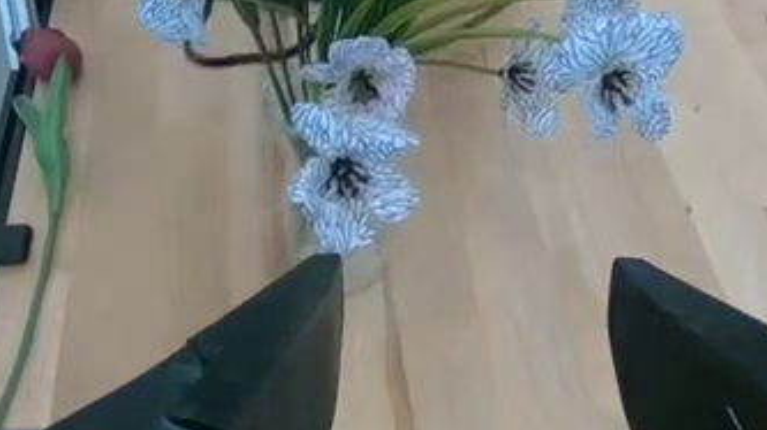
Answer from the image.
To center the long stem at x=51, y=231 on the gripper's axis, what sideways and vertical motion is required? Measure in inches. The sideways and vertical offset from the gripper's axis to the long stem at x=51, y=231 is 9.1 inches to the left and 5.8 inches down.
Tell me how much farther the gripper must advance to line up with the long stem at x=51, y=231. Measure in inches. In the pointing direction, the distance still to close between the jaws and the long stem at x=51, y=231 is 12.3 inches.
